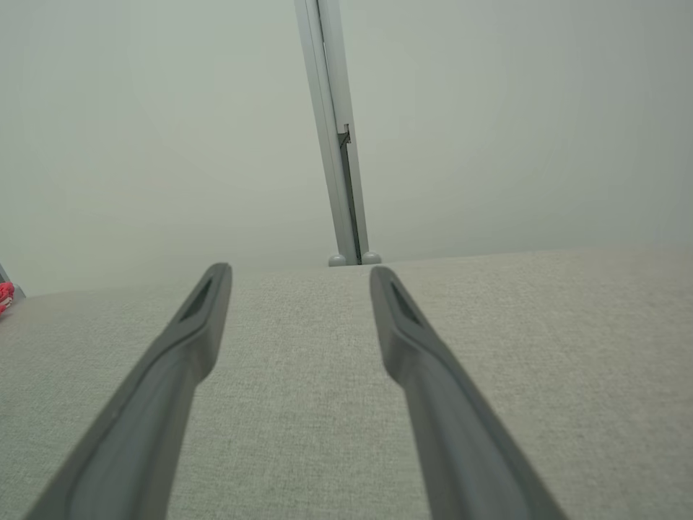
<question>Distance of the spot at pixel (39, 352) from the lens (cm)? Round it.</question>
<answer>Around 35 cm</answer>
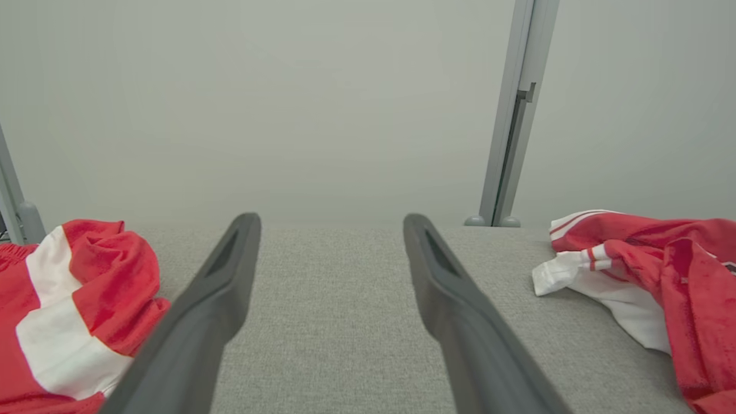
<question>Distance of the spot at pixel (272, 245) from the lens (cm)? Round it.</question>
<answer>Around 41 cm</answer>
